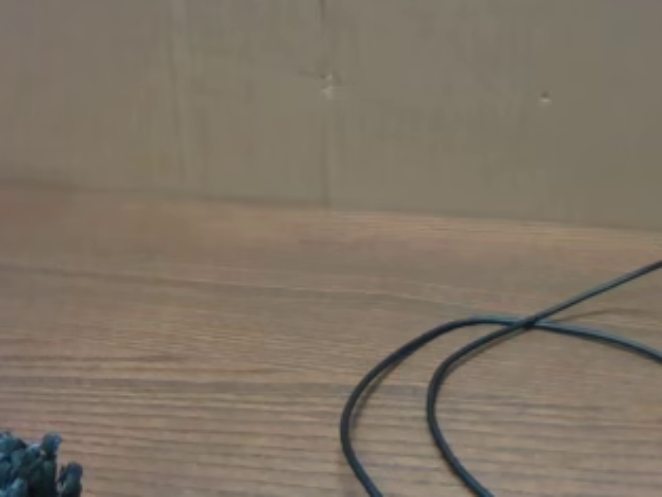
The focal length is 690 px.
Input: What's the range from the camera to pixel x=572, y=297, in mm? Reply in plain English.
Output: Around 495 mm.
Input: What's the camera's distance to pixel x=589, y=394, in mm? Reply in plain English.
Output: Looks like 399 mm.
Input: is pixel x=216, y=223 further away than 300 mm from cam
Reply YES or NO.
Output: YES
Input: Say the depth of pixel x=392, y=85. In mm, please. Reply in plain English.
Output: Maybe 604 mm.
Input: Seen from the camera, which is farther off, pixel x=115, y=470 or pixel x=185, y=182? Reply in plain English.
Output: Probably pixel x=185, y=182.
Input: How far is pixel x=614, y=221 from where the picture was taken, in mm? Reply in plain English.
Output: The camera is 601 mm from pixel x=614, y=221.
